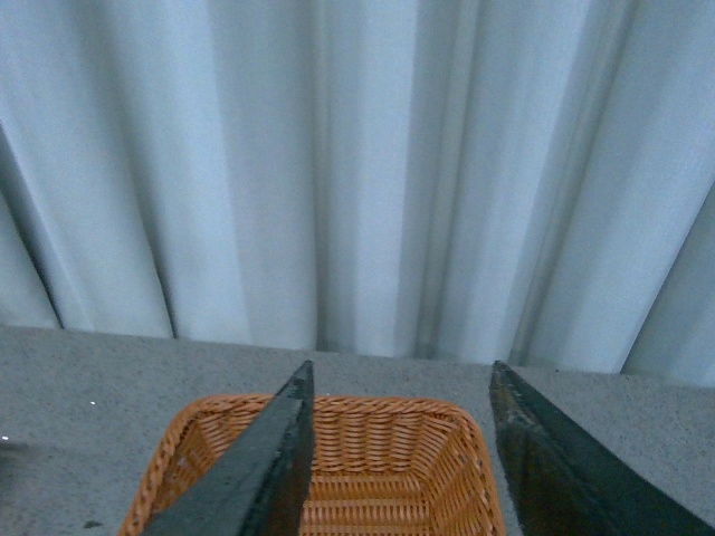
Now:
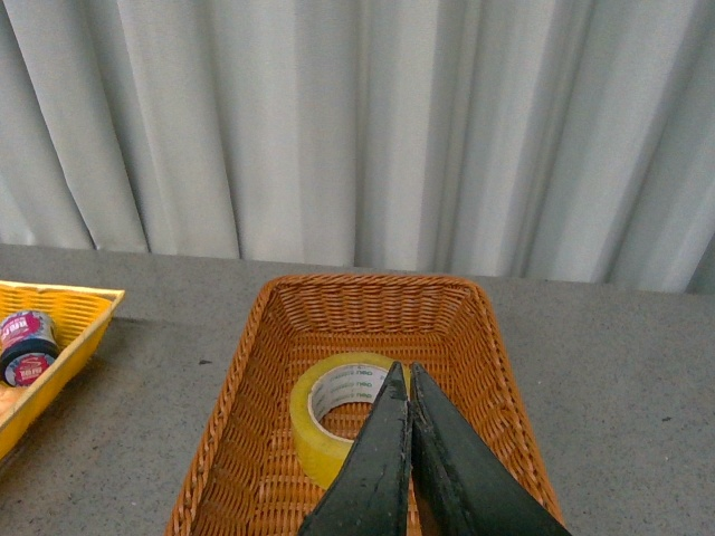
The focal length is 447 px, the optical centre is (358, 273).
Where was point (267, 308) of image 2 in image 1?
[176, 455]
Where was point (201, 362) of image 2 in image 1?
[87, 524]
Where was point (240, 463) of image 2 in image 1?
out of view
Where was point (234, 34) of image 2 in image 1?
[139, 63]
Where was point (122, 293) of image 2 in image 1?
out of view
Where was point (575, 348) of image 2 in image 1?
hidden
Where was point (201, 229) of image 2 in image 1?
[119, 306]
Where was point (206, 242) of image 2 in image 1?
[127, 320]
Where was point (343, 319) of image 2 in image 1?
hidden
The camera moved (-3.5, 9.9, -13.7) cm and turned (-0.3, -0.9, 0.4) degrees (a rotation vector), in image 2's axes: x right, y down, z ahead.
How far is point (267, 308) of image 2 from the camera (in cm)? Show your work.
Same point in image 1: (176, 455)
Lens distortion: small
Corrected for the turn = (176, 455) rotated by (0.3, 0.9, -0.4) degrees = (186, 452)
Parallax in y = 452 - 308 = 144 px
Pixels from centre = 452 - 273 = 179 px
Depth = (focal length * move down - pixels from centre * move ahead) / parallax = (447 * 9.9 - 179 * (-13.7)) / 144 = (4425.3 - (-2452.3)) / 144 = 6877.6 / 144 = 47.8 cm
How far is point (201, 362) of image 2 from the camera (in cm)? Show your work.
Same point in image 1: (87, 524)
Lens distortion: small
Corrected for the turn = (87, 524) rotated by (0.3, 0.9, -0.4) degrees = (99, 520)
Parallax in y = 520 - 362 = 158 px
Pixels from centre = 520 - 273 = 247 px
Depth = (focal length * move down - pixels from centre * move ahead) / parallax = (447 * 9.9 - 247 * (-13.7)) / 158 = (4425.3 - (-3383.9)) / 158 = 7809.2 / 158 = 49.4 cm
